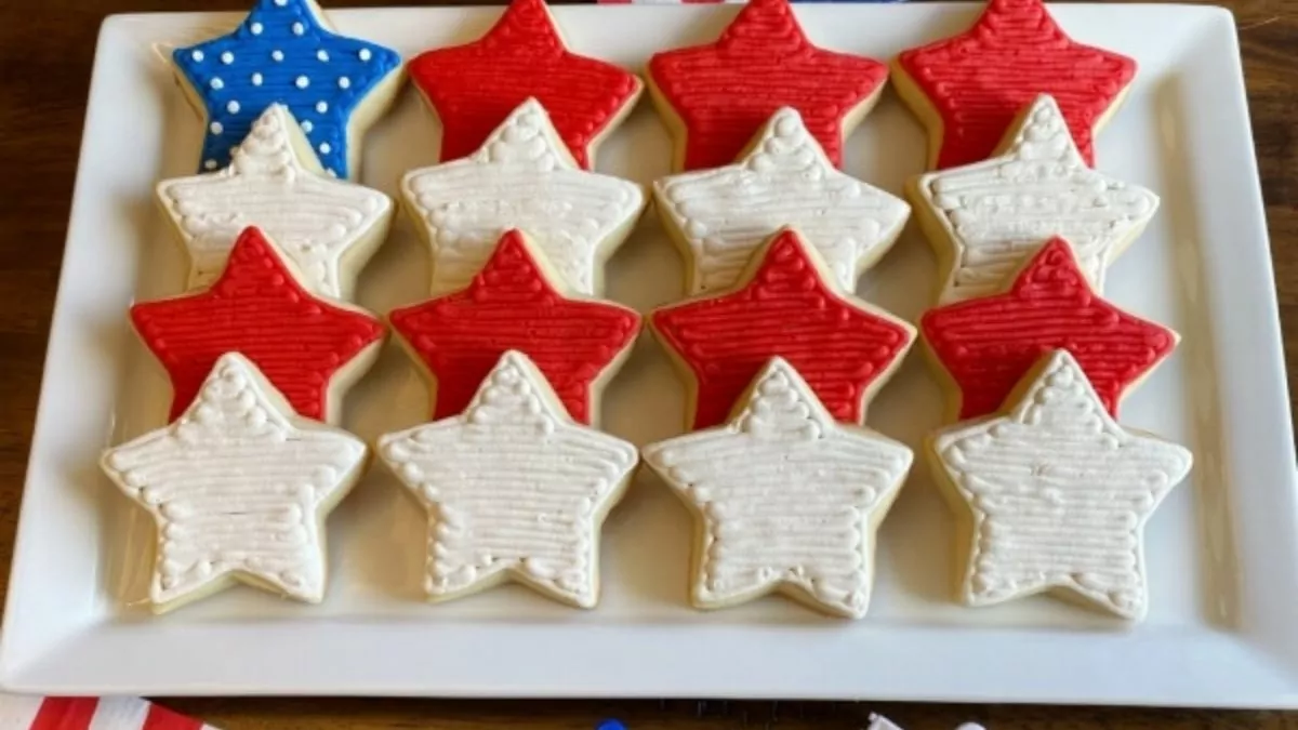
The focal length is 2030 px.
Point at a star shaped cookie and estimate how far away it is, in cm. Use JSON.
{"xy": [238, 490], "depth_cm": 61.9}
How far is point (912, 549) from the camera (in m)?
0.621
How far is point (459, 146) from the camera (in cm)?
67.1
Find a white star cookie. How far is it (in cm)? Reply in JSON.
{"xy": [784, 498], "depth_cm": 60.8}
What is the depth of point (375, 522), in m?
0.632
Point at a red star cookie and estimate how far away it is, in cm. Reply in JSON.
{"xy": [783, 330], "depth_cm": 62.2}
